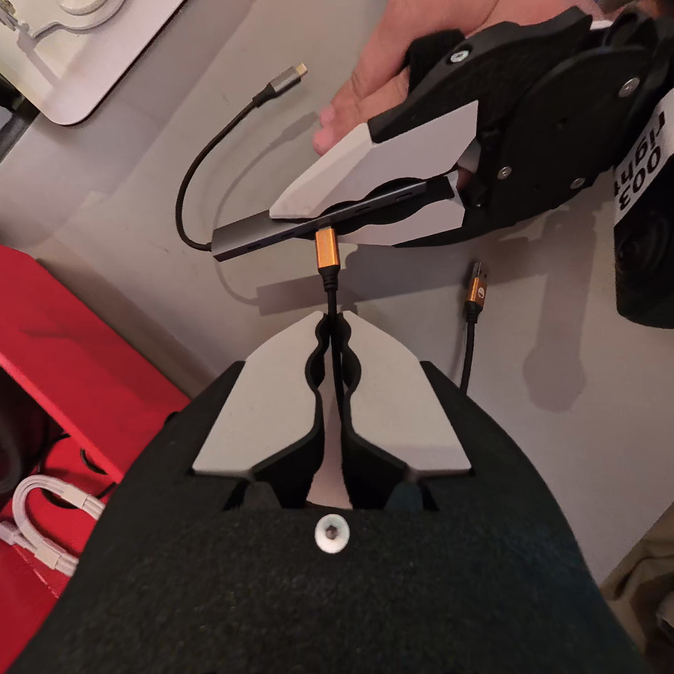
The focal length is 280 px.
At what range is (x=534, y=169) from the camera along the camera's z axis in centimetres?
12.9

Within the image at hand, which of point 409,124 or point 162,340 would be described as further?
point 162,340

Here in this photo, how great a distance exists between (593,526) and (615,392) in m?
0.09

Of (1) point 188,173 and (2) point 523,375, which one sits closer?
(2) point 523,375

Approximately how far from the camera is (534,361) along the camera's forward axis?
0.19m

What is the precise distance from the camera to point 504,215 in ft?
0.50

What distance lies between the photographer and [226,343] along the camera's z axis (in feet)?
0.73

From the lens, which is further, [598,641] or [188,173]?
[188,173]

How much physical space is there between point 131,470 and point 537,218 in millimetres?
255

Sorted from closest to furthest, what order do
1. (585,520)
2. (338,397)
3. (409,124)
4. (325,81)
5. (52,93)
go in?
(409,124), (338,397), (585,520), (325,81), (52,93)

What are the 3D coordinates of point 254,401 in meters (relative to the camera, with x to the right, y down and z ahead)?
(-0.023, 0.018, 0.080)

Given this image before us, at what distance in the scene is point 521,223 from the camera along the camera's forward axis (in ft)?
0.65

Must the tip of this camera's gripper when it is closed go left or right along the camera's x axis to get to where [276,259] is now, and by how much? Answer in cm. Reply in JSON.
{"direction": "left", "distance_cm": 4.6}

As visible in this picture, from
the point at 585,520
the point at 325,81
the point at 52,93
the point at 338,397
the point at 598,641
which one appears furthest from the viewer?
the point at 52,93

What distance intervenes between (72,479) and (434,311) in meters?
0.31

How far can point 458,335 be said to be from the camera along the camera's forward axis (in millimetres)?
199

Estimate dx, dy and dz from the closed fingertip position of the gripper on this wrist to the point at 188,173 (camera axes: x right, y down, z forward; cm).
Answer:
(-11.9, -12.3, 8.7)

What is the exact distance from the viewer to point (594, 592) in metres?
0.05

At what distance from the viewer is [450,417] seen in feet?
0.25

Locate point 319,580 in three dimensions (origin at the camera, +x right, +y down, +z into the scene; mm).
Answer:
(-3, 38, 44)

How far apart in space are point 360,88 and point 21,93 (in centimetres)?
35.6

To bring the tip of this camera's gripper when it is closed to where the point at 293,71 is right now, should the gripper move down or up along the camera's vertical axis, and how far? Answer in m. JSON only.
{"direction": "up", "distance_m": 0.199}

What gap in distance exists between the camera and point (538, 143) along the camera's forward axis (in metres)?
0.12

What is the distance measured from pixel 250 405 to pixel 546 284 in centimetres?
21.0

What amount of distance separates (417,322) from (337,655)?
0.18 meters

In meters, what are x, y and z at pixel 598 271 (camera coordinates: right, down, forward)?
(0.175, -0.044, 0.190)

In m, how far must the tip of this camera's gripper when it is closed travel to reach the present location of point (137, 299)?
0.19
